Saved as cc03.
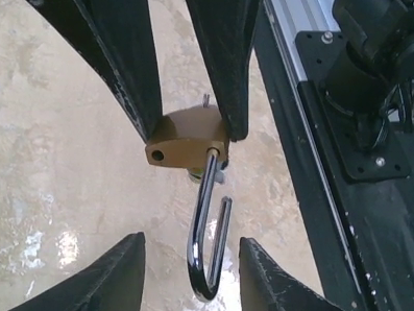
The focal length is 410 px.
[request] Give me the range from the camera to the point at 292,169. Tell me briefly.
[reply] Depth: 0.391 m.
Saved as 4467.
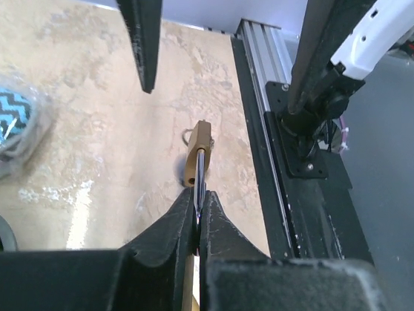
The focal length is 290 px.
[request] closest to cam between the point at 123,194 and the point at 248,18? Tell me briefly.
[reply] The point at 123,194 is closer.
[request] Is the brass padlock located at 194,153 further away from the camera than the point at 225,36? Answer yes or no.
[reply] no
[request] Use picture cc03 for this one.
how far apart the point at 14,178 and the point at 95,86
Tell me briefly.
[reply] About 0.121 m.
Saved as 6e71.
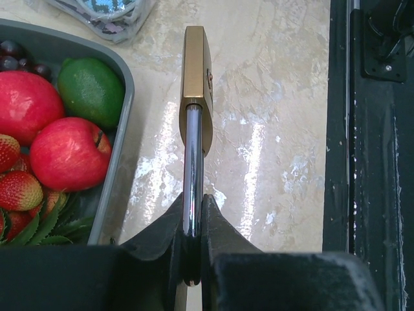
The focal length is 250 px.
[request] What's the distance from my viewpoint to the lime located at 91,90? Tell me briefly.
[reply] About 0.269 m from the camera.
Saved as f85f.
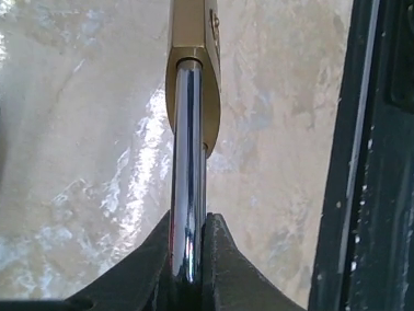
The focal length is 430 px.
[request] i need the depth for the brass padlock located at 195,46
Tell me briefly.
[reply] Somewhere near 0.110 m.
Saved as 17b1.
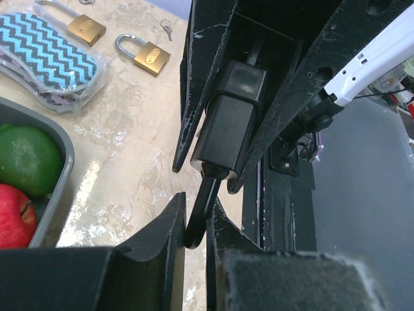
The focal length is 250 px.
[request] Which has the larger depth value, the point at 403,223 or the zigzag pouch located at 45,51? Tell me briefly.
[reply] That would be the point at 403,223.
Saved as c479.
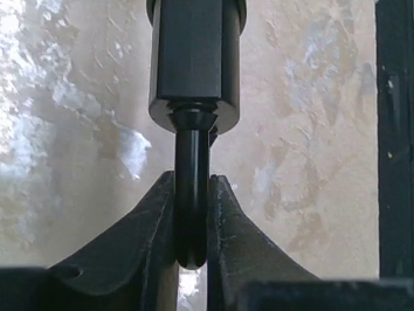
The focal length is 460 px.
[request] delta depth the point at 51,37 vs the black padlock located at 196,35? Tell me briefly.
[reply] My estimate is 0.102 m.
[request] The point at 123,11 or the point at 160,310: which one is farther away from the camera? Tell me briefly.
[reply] It would be the point at 123,11.
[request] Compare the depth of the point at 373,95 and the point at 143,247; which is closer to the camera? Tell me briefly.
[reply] The point at 143,247 is the nearer one.
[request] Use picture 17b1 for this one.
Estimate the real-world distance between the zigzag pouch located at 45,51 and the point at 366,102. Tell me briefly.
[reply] Approximately 0.843 m.
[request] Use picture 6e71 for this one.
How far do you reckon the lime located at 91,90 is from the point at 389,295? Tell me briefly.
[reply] That's roughly 0.428 m.
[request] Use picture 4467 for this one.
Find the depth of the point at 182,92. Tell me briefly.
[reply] Around 0.470 m.
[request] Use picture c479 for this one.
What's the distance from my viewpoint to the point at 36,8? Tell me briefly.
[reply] It's about 0.208 m away.
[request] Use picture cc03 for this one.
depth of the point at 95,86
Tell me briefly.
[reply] 0.405 m.
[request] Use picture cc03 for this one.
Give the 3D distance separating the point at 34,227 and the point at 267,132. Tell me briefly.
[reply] I get 0.229 m.
